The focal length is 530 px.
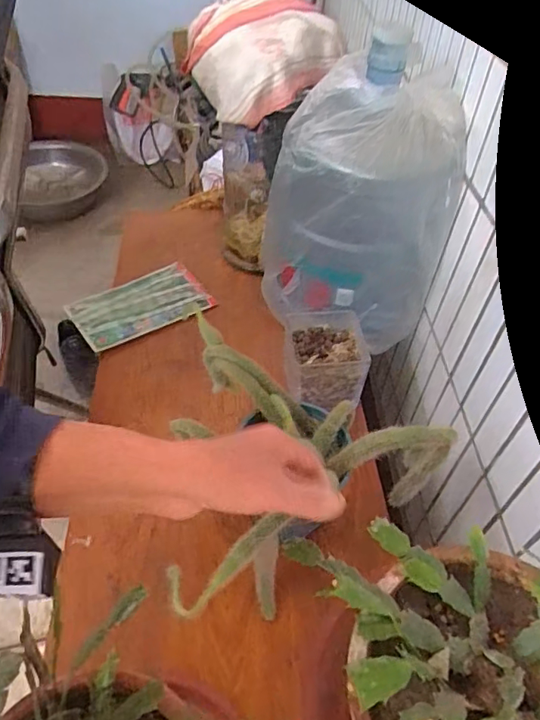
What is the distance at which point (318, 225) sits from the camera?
2.730 ft

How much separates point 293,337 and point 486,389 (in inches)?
12.29

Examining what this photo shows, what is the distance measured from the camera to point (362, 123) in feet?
2.477

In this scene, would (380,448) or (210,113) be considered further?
(210,113)

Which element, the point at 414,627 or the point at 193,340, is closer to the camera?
the point at 414,627

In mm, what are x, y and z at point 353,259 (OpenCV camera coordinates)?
(132, -160, 836)

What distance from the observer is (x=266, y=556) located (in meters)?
0.662

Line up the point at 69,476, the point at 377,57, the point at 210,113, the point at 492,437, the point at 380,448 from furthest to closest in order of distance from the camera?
the point at 210,113, the point at 377,57, the point at 492,437, the point at 380,448, the point at 69,476

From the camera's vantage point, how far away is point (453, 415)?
2.720ft

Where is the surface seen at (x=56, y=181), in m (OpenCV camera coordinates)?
(-0.884, -0.737, 2.190)

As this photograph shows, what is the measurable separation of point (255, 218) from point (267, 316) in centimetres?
29.6

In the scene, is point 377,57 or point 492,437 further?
point 377,57

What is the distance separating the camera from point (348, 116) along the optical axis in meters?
0.757

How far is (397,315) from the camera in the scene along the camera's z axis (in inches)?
37.18

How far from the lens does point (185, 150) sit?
216.4cm

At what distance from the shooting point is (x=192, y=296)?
3.451 ft

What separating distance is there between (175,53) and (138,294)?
1465 millimetres

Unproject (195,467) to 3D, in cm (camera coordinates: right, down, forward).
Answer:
(-4.4, 6.4, 31.5)

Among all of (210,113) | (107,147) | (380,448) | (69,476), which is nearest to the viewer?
(69,476)

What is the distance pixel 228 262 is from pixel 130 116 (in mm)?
1420

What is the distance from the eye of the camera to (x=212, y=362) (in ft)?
2.272

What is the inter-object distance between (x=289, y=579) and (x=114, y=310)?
1.948 ft

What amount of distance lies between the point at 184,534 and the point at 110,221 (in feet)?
5.056
